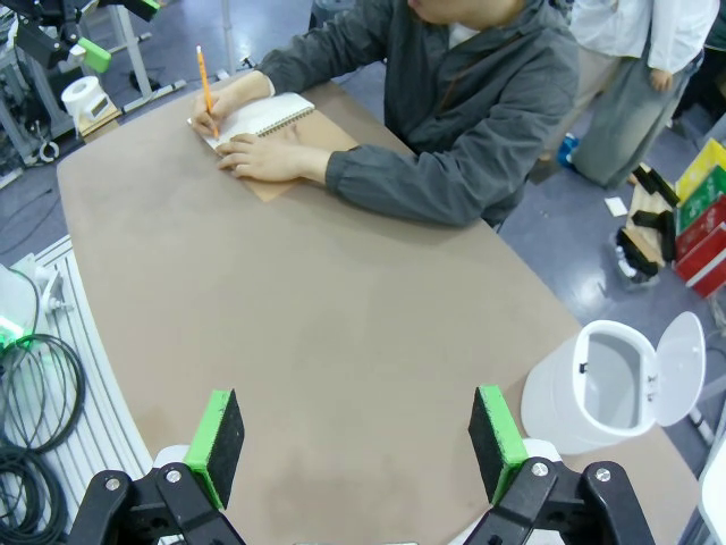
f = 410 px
- need distance pixel [524, 278] to pixel [99, 368]
Measure in meters. Answer in a sentence.
- The distance from pixel [524, 278] to pixel [99, 368] is 0.733 meters.
- Tell me how far into the scene pixel [665, 131] sits, measured from the camera. Measure in meters. Answer in a sentence.
- Seen from the camera, pixel [665, 131] lies at a depth of 2.522 meters.
- Length of the straight line joining pixel [584, 458] and pixel [714, 276]? Measure in meters. Answer in a sentence.
- Measured point to point, pixel [584, 458] and pixel [714, 276] are 1.956 meters apart.
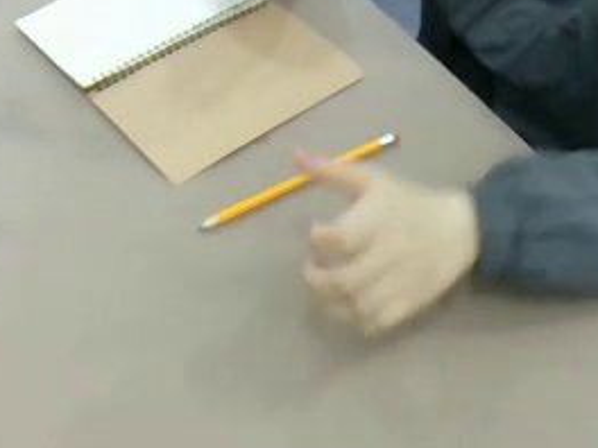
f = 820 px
- need distance pixel [492, 195] to pixel [53, 191]
Measure in meters. Answer in a sentence.
- The distance from pixel [492, 195] to pixel [53, 191] is 0.346 meters.
- Tell me how far into the scene pixel [438, 46] sits, measured from the camera. Measure in meters. Answer in a sentence.
- Seen from the camera, pixel [438, 46] lies at a depth of 0.890 meters.
- Length of the straight line joining pixel [467, 152] and pixel [207, 229]? Measure in meters. Answer in a sentence.
- Measured point to point, pixel [467, 152] and pixel [207, 229] are 0.227 meters apart.
